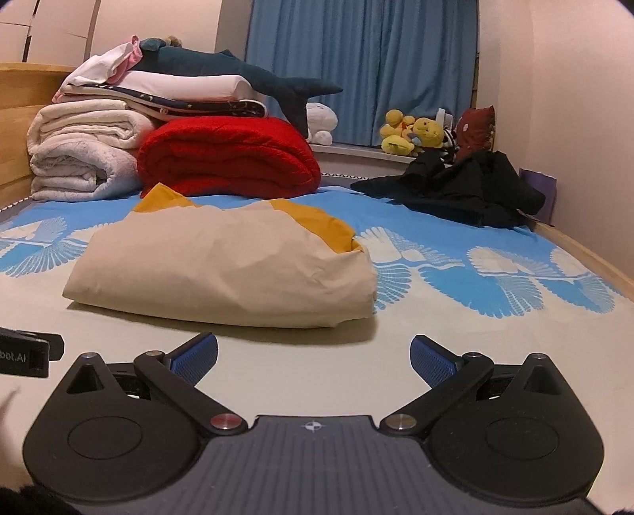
Input: Which sits further from the lens, the sill @ (352, 152) or the blue curtain @ (356, 59)?
Output: The blue curtain.
Input: how far away is pixel (125, 289) from the camera in this shot
Output: Approximately 29 cm.
Input: How far from the blue curtain @ (356, 59) is the sill @ (352, 152)?
Output: Approximately 97 cm.
Input: depth check: pixel (450, 60) vs pixel (152, 285), which is farther
Output: Pixel (450, 60).
Input: Tell me how far into the scene pixel (350, 133) sits, measured from the camera.
Output: Approximately 191 cm.
Input: How far away from the viewer does pixel (423, 41) sit?
Output: Approximately 162 cm.
Input: Taking 100 cm as the threshold, is pixel (413, 262) beyond it from the camera?
Output: No.
